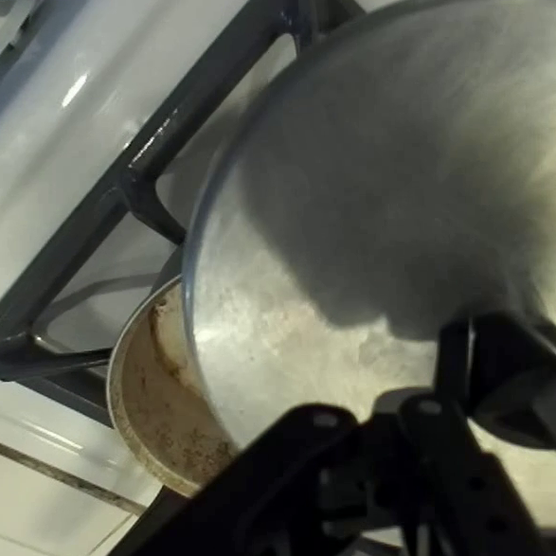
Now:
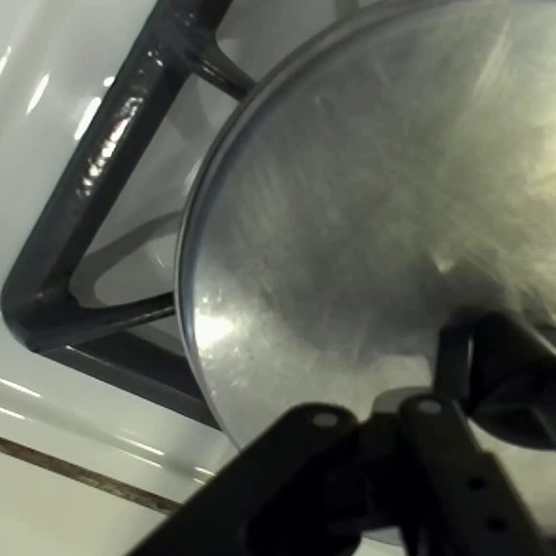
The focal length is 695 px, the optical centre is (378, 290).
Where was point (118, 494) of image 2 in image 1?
[49, 475]
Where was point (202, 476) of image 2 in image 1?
[112, 466]
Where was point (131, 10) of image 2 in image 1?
[99, 162]
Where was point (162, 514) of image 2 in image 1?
[83, 493]
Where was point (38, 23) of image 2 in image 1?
[32, 165]
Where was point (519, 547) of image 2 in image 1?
on the gripper
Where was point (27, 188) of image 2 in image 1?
[9, 266]
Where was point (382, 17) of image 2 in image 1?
moved
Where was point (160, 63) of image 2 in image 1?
[116, 198]
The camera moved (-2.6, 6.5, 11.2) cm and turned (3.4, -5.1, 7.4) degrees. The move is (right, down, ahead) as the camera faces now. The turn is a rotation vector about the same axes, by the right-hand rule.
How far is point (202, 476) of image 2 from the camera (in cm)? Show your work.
Same point in image 1: (112, 466)
Lens distortion: small
With the camera's turn undone = (112, 466) rotated by (-3.4, 5.1, -7.4) degrees = (203, 534)
Shift in y = 534 - 476 = 58 px
Pixels from centre = 534 - 290 = 244 px
Depth = (focal length * move down - pixels from centre * move ahead) / shift = (695 * 6.5 - 244 * 11.2) / 58 = (4517.5 - 2732.8) / 58 = 1784.7 / 58 = 30.8 cm
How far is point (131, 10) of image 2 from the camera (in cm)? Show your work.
Same point in image 1: (99, 162)
Lens distortion: small
With the camera's turn undone = (99, 162) rotated by (-3.4, 5.1, -7.4) degrees = (159, 239)
Shift in y = 239 - 10 = 229 px
Pixels from centre = 239 - 290 = -51 px
Depth = (focal length * move down - pixels from centre * move ahead) / shift = (695 * 6.5 - (-51) * 11.2) / 229 = (4517.5 - (-571.2)) / 229 = 5088.7 / 229 = 22.2 cm
